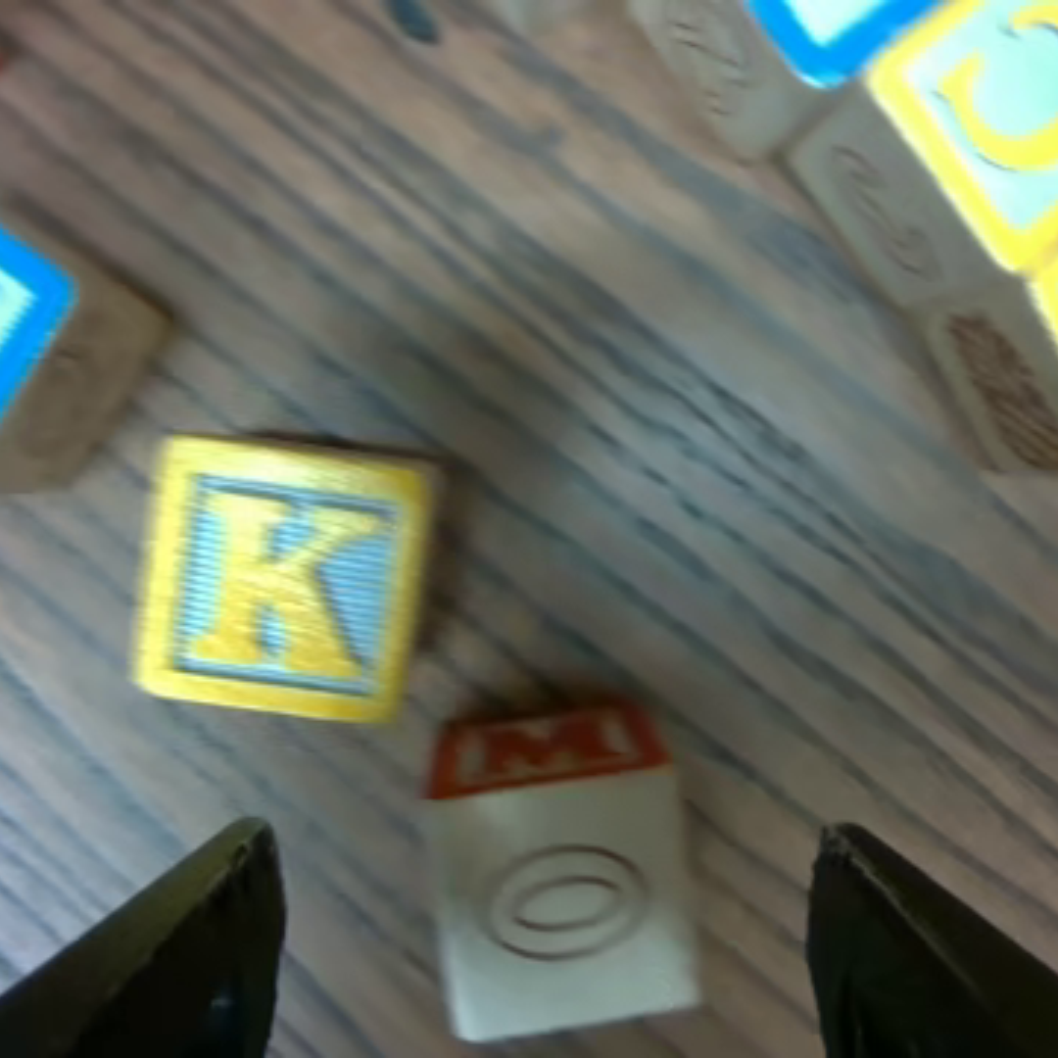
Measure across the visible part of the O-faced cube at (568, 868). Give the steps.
Real size ≈ 2.9 cm
Opposite edges: (435, 886), (683, 854)
Size in pixels = √((683 − 435)² + (886 − 854)²) = 250 px
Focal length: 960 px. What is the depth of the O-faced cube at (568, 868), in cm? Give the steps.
Distance from the camera = focal length × real size ÷ size in pixels = 960 × 2.9 ÷ 250 = 11.1 cm
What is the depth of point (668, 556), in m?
0.138
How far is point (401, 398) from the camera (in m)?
0.135
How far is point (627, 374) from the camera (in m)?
0.136
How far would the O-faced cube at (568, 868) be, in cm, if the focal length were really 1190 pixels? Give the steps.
Distance from the camera = focal length × real size ÷ size in pixels = 1190 × 2.9 ÷ 250 = 13.8 cm
